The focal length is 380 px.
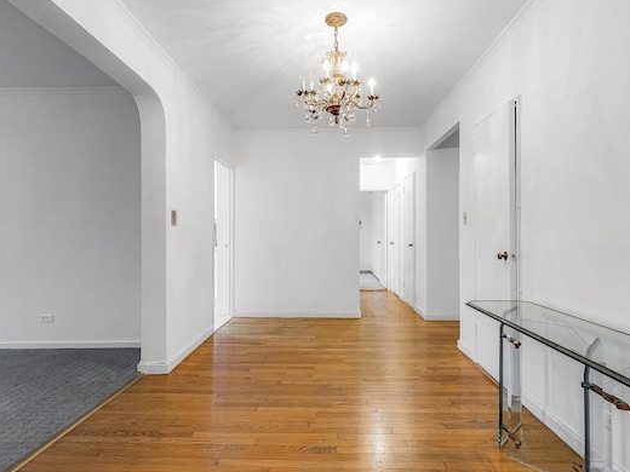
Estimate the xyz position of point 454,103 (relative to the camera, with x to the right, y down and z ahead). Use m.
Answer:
(1.49, -1.41, 4.03)

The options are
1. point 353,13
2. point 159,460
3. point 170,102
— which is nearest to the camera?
point 159,460

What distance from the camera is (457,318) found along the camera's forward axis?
5.25m

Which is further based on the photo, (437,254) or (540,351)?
(437,254)

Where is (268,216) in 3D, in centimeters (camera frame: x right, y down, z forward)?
(-67, -29, 563)

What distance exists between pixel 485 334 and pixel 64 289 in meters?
4.25

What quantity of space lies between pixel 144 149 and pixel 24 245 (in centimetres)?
195

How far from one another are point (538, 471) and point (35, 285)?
4715mm

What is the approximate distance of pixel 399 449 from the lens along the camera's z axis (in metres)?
2.14

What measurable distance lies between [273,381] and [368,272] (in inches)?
327

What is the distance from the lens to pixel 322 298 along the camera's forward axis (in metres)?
5.58

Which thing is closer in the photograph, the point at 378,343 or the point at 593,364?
the point at 593,364

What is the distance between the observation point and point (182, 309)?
12.5 ft

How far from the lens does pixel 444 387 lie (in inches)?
118

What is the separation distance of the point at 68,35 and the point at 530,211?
311 centimetres

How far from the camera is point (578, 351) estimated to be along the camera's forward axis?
58.6 inches

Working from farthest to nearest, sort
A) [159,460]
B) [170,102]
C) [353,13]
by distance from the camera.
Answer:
[170,102]
[353,13]
[159,460]

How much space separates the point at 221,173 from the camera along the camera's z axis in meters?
5.78

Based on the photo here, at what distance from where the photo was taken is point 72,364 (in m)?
3.63

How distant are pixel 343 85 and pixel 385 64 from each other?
0.81 m

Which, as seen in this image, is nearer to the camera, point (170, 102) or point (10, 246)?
point (170, 102)

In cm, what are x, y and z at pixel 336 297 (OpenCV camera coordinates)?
(31, 89, 557)

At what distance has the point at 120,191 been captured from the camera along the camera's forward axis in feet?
13.7
